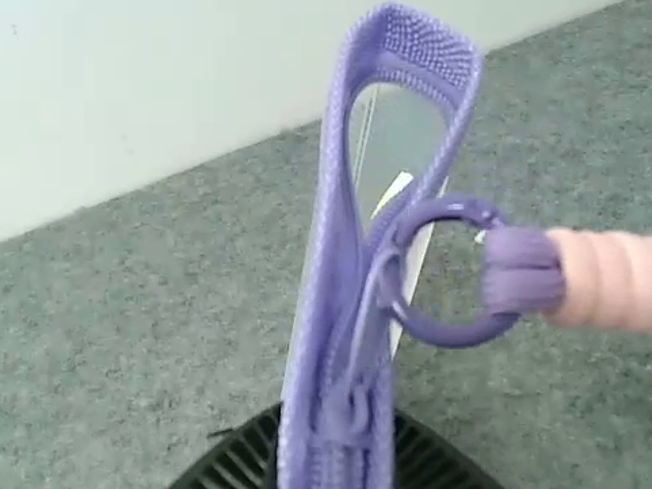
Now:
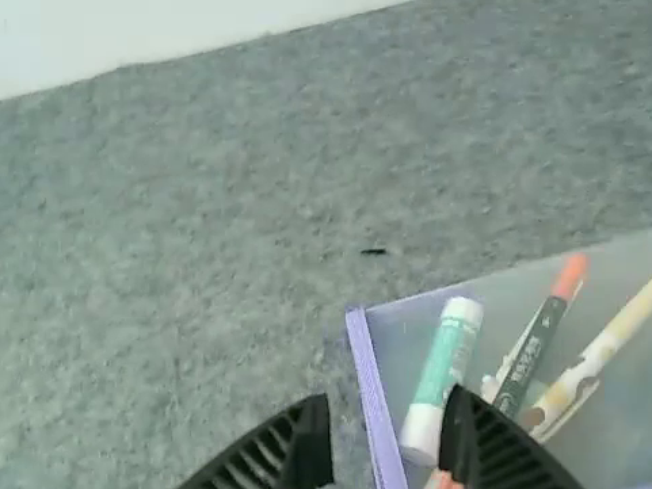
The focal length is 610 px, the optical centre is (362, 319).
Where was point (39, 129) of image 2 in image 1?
out of view
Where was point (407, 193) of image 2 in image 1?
[248, 356]
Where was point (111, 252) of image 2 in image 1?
out of view
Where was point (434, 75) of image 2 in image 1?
[259, 226]
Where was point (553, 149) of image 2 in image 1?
hidden
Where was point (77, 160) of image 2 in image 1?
out of view
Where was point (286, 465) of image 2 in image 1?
on the gripper
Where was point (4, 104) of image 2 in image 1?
out of view
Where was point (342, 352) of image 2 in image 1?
out of view
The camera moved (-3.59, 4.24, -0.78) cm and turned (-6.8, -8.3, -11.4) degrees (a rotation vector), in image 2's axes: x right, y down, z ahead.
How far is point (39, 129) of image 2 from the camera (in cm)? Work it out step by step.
Match in image 1: out of view, so can't triangulate
Depth ≈ 37.6 cm
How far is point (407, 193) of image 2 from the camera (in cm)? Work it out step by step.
Match in image 1: (248, 356)
Lens distortion: small
Without the rotation = (248, 356) rotated by (6.8, 8.3, 11.4) degrees = (339, 270)
Shift in y = 270 - 193 = 77 px
Pixels from centre = 270 - 319 = -49 px
Depth = (focal length × move down - pixels from centre × move ahead) / shift = (610 × 4.24 - (-49) × (-0.78)) / 77 = (2586.4 - 38.22) / 77 = 2548.18 / 77 = 33.1 cm
